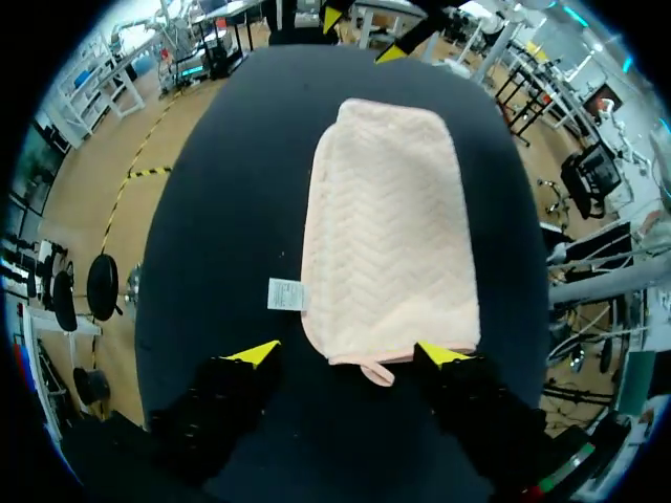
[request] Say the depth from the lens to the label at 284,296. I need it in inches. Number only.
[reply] 8.6
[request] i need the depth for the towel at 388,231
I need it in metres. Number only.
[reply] 0.243
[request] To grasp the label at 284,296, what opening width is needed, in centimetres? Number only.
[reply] 3.7
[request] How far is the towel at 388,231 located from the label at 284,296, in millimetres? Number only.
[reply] 132
